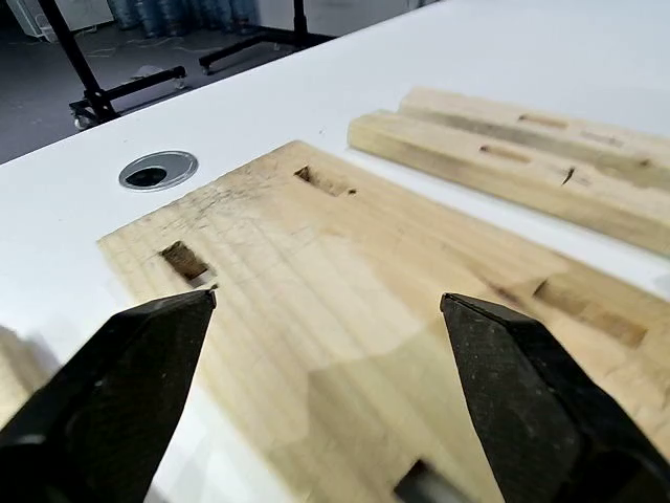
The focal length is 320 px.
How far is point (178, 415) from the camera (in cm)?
7.8
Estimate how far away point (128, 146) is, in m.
0.29
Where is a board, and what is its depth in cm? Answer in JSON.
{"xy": [580, 193], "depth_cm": 17.8}
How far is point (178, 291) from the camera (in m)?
0.14
